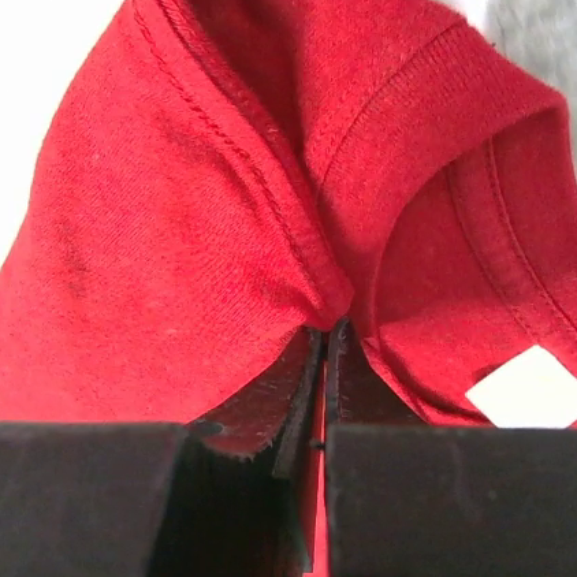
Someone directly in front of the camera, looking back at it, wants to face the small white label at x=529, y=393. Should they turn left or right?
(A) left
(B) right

A

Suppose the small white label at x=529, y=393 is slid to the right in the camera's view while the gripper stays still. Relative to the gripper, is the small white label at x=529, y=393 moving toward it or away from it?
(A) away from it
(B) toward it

A

